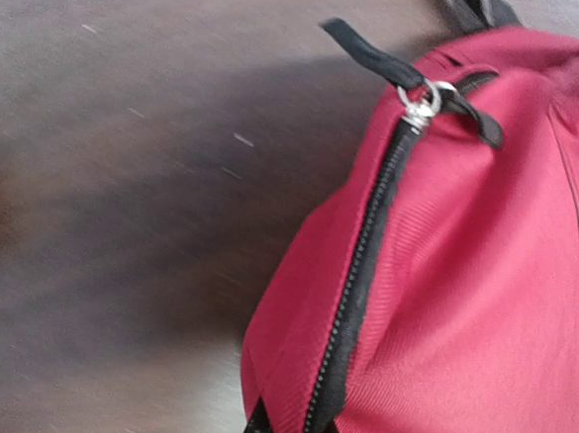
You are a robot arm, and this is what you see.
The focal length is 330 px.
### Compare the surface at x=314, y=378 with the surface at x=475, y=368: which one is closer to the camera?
surface at x=314, y=378

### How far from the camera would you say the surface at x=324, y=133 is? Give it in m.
0.199

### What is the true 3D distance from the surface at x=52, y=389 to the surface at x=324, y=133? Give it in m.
0.243

